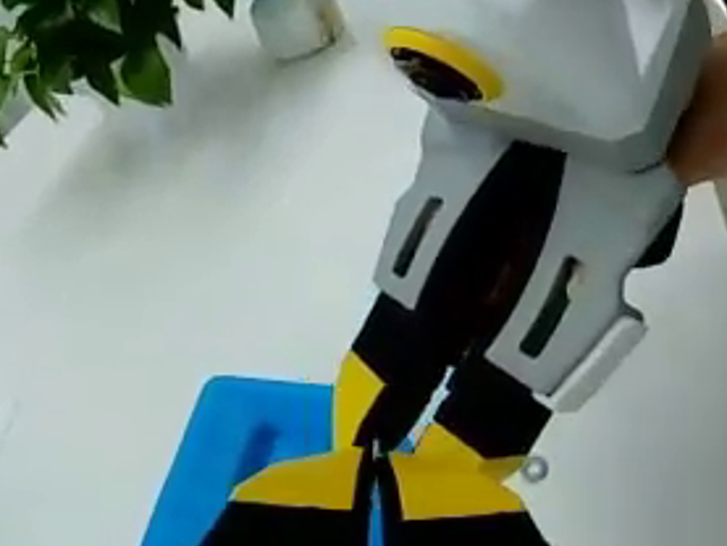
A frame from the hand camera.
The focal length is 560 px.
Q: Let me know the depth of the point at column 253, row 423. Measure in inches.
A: Around 13.4 inches.
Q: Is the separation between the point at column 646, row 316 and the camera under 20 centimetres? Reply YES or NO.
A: NO.
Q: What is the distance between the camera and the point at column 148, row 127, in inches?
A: Around 28.3 inches.
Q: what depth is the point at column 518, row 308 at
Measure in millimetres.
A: Around 143 millimetres.
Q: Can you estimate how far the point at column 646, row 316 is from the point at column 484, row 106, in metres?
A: Around 0.247 metres.
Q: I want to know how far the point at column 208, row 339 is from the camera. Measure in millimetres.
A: Around 425 millimetres.
